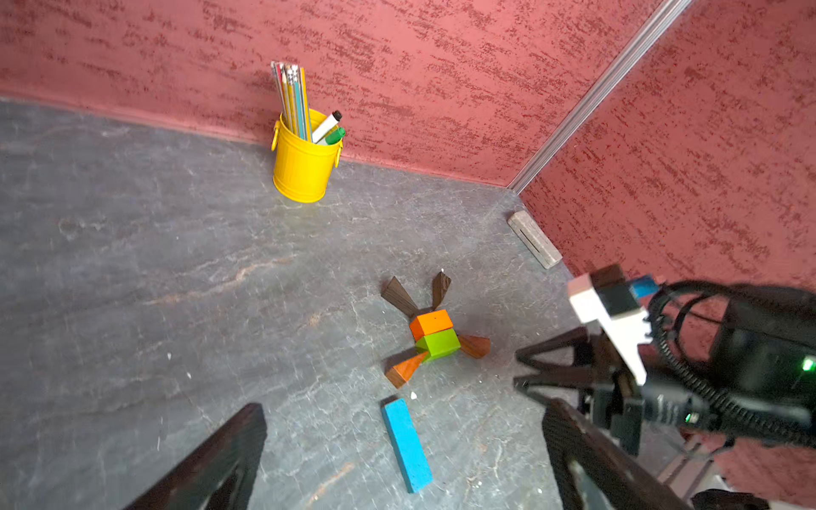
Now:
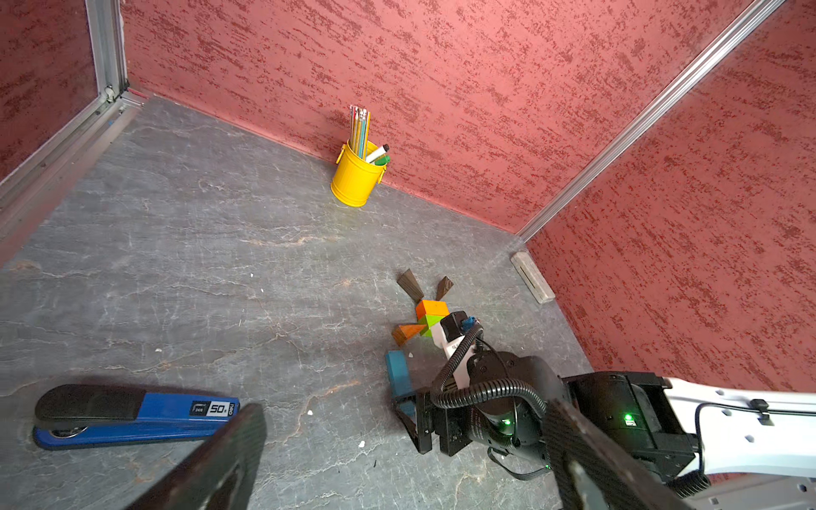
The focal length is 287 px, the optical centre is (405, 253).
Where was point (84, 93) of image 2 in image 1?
out of view
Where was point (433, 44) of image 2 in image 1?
out of view
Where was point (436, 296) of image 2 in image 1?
[433, 300]
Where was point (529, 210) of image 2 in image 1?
[521, 157]
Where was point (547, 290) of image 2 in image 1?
[553, 252]
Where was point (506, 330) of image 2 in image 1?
[518, 316]
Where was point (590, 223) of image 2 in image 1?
[594, 164]
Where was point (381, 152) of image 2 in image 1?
[332, 123]
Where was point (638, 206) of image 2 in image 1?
[653, 137]
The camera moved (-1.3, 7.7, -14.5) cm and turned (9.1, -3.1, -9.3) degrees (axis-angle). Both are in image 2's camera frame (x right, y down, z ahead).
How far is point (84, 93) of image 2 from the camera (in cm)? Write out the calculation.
Match in image 1: out of view, so can't triangulate
Depth ≈ 51.2 cm
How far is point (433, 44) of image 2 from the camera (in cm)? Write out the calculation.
Match in image 1: out of view, so can't triangulate
Depth ≈ 61.2 cm
